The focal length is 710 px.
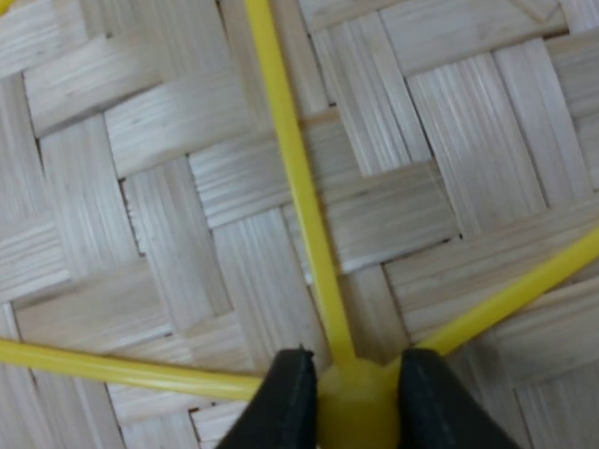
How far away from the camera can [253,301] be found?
13.1 centimetres

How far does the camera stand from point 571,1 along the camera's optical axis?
0.443 feet

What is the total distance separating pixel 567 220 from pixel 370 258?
37mm

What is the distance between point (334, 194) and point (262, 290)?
0.079ft

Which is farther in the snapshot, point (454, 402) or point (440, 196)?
point (440, 196)

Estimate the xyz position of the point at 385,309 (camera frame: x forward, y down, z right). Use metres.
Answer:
(0.138, 0.016, 0.017)

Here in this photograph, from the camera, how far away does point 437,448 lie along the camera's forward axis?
0.086 meters

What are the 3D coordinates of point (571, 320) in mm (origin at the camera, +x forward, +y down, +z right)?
(132, 18, 51)

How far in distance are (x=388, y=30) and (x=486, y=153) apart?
31 mm

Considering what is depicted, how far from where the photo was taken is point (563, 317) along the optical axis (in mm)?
133

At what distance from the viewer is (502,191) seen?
0.433 ft

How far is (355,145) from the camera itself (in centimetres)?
14.0

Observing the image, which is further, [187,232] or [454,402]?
[187,232]

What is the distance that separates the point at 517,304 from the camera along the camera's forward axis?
5.27 inches

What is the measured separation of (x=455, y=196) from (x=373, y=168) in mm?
17

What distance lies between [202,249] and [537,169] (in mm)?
63

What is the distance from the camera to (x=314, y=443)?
104 mm

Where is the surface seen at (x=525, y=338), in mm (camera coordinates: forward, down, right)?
(134, 22, 43)

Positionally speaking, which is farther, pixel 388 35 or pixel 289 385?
pixel 388 35

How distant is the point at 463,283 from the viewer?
13.4 centimetres
